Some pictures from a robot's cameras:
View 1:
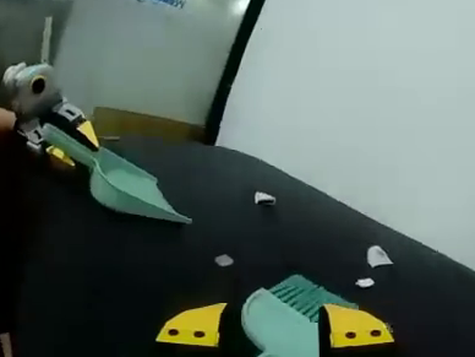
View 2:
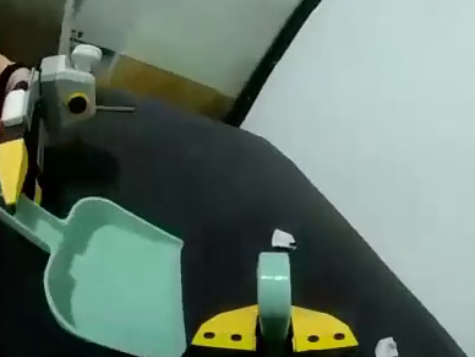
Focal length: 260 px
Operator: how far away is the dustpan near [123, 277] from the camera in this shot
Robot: 20.6cm
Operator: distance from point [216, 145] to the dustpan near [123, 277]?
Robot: 44.2cm
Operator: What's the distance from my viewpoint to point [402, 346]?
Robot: 26.7cm
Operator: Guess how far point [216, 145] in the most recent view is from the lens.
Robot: 61.2cm
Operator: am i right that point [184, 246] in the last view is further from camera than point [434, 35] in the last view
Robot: no
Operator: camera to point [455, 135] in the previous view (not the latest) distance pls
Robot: 43.2cm
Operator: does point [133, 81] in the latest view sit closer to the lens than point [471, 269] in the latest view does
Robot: no
